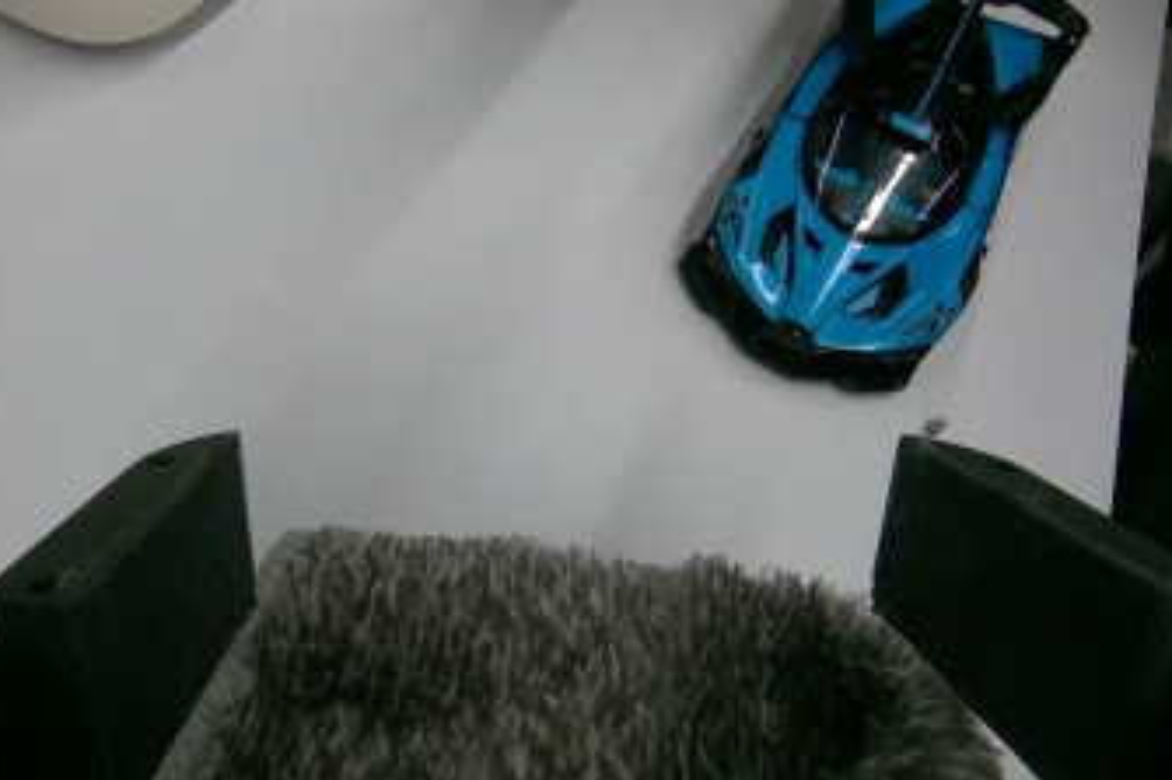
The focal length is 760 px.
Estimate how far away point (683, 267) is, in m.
0.21
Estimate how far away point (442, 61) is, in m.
0.24
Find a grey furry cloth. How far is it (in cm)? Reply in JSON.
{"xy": [474, 687], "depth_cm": 11.8}
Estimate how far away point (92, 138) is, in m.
0.21
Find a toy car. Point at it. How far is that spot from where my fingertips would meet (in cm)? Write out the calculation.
Where the fingertips would meet: pixel (562, 470), depth ≈ 11.4 cm
Toy car: pixel (837, 250), depth ≈ 19.2 cm
Forward = object depth - fingertip depth = 19.2 - 11.4 = 7.8 cm
Right of the fingertips ≈ 7.7 cm
Down from the fingertips ≈ -5.1 cm
Distance = √(forward² + right² + down²) = √(7.8² + 7.7² + (-5.1)²) = 12.1 cm
